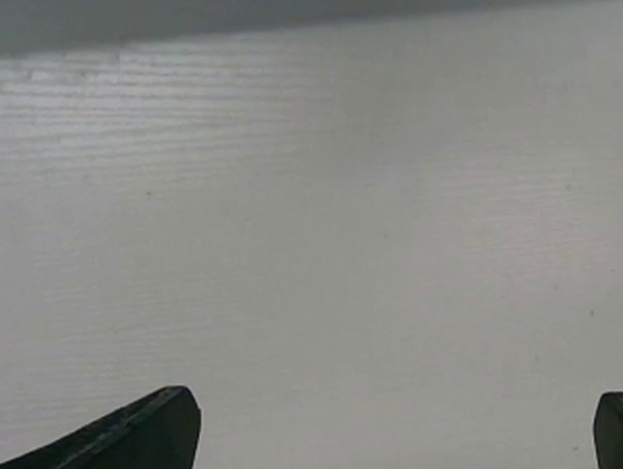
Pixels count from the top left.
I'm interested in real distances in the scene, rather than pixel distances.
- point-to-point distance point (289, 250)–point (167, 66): 100 mm
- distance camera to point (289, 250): 371 mm
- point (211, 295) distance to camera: 366 mm
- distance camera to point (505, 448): 376 mm
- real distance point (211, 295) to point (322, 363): 62 mm
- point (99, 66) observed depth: 367 mm
